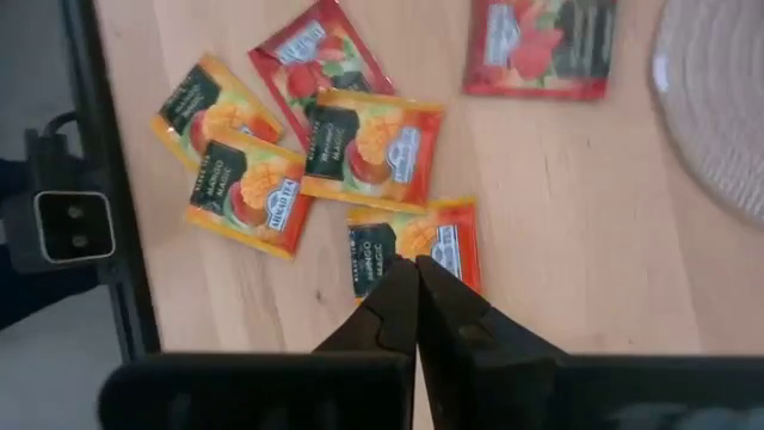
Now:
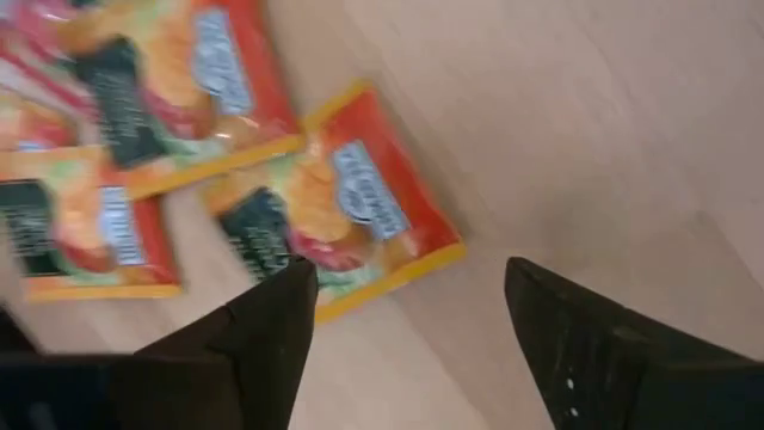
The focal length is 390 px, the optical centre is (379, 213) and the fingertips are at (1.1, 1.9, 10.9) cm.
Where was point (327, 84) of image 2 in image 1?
[453, 191]
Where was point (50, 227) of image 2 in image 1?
[234, 183]
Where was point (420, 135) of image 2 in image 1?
[488, 239]
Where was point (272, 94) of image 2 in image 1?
[421, 182]
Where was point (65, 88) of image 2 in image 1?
[296, 115]
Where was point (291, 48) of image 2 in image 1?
[444, 166]
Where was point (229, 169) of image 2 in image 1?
[375, 206]
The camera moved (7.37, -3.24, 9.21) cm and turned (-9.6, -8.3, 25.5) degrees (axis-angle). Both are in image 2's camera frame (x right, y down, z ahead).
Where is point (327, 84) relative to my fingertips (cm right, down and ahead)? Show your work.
In image 1: (453, 191)
Lens distortion: small
Corrected for the turn = (453, 191) rotated by (9.6, 8.3, -25.5) degrees = (482, 79)
Shift in x = 482 − 327 = 155 px
Pixels from centre = 482 − 379 = 103 px
Depth = (focal length × move right − pixels from centre × move ahead) ÷ shift = (390 × 7.37 − 103 × 9.21) ÷ 155 = (2874.3 − 948.63) ÷ 155 = 1925.67 ÷ 155 = 12.4 cm
Right of the camera = (x − centre x) × depth ÷ focal length = (327 − 379) × 12.4 ÷ 390 = -1.7 cm
Down from the camera = (y − centre y) × depth ÷ focal length = (84 − 213) × 12.4 ÷ 390 = -4.1 cm
From the fingertips = (right, down, depth) − fingertips = (-1.7, -4.1, 12.4) − (1.1, 1.9, 10.9) = (-2.8, -6.0, 1.5) cm
Between the fingers? no
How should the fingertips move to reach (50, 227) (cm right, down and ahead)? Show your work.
In image 1: (234, 183)
Lens distortion: small
Corrected for the turn = (234, 183) rotated by (9.6, 8.3, -25.5) degrees = (279, 173)
Shift in x = 279 − 50 = 229 px
Pixels from centre = 279 − 379 = -100 px
Depth = (focal length × move right − pixels from centre × move ahead) ÷ shift = (390 × 7.37 − (-100) × 9.21) ÷ 229 = (2874.3 − (-921)) ÷ 229 = 3795.3 ÷ 229 = 16.6 cm
Right of the camera ≈ -14.2 cm
Down from the camera ≈ 0.6 cm
From the fingertips = (right, down, depth) − fingertips = (-14.2, 0.6, 16.6) − (1.1, 1.9, 10.9) = (-15.3, -1.3, 5.7) cm
Between the fingers? no
